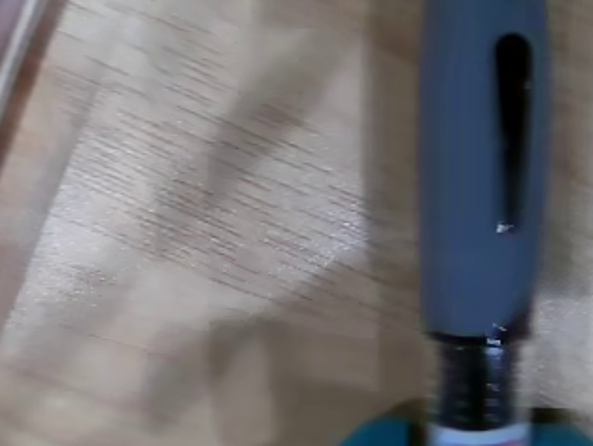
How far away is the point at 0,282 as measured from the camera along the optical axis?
0.481ft

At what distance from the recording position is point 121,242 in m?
0.140

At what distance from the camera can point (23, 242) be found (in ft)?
0.476

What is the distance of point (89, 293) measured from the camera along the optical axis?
5.59 inches

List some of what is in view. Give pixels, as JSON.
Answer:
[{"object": "black pen", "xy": [480, 127]}]

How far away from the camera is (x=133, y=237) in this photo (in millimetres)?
139

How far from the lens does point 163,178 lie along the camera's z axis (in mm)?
137

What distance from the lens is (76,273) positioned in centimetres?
14.2
